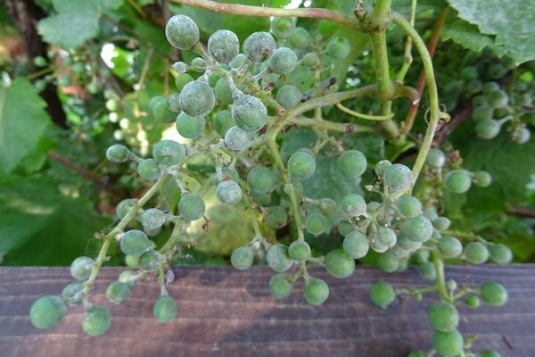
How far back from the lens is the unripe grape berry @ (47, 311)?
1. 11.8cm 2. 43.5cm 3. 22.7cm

3

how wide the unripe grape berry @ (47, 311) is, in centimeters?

0.9cm

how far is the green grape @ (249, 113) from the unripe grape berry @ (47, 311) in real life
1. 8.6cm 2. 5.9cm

1

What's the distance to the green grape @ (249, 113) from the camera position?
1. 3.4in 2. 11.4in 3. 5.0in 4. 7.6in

4

